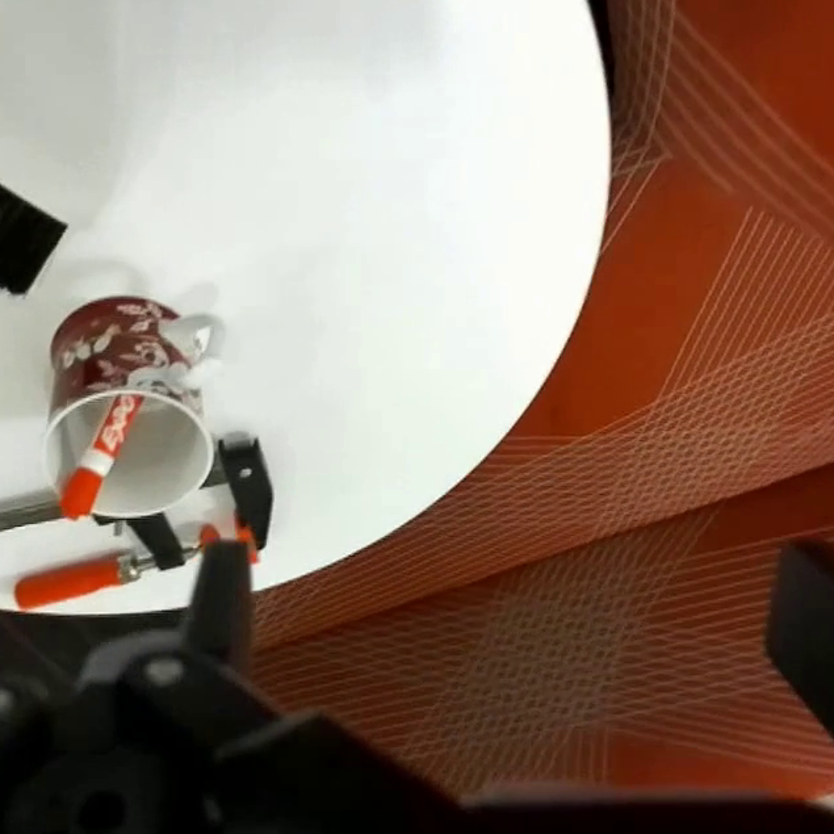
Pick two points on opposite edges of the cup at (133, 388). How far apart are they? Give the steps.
Physical span ≈ 12.7 cm
Opposite edges: (122, 517), (141, 297)
Span in pixels = √((141 - 122)² + (517 - 297)²) = 221 px
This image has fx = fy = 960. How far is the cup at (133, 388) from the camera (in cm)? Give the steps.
Distance = focal length · physical span / span in pixels = 960 · 12.7 / 221 = 55.2 cm
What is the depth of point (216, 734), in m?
0.101
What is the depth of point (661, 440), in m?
1.121
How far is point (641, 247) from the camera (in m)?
0.935
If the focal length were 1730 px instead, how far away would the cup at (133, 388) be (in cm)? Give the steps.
Distance = focal length · physical span / span in pixels = 1730 · 12.7 / 221 = 99.4 cm
